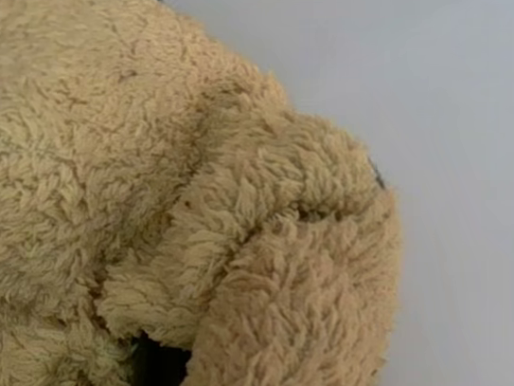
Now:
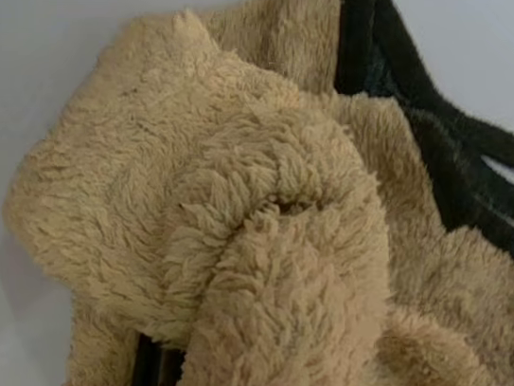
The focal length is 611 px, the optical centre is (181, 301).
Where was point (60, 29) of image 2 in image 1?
out of view
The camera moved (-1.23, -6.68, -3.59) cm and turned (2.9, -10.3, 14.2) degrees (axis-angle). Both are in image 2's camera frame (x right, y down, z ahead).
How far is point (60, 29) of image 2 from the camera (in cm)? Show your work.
In image 1: out of view, so can't triangulate
Depth ~ 17.8 cm
